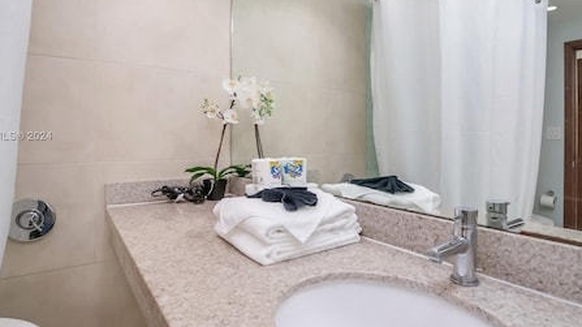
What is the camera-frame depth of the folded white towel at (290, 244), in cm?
75.6
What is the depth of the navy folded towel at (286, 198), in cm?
88.6
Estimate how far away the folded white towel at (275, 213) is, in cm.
80.1
